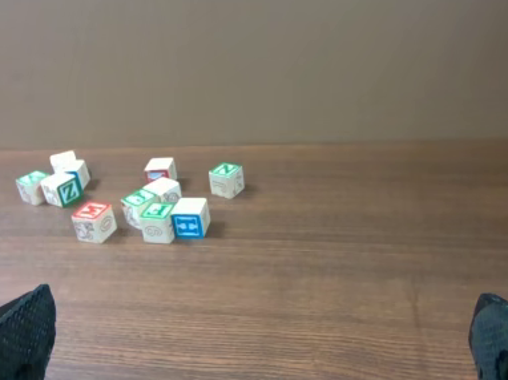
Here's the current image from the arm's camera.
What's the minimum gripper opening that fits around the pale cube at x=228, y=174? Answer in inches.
1.5 in.
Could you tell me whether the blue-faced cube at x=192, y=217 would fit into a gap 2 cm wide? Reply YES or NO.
NO.
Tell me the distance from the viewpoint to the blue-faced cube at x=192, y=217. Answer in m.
0.429 m.
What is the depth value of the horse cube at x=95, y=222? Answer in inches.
17.1 in.
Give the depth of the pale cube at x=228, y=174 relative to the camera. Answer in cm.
49.8 cm.
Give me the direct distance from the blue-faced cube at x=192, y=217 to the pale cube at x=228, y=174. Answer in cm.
8.5 cm.
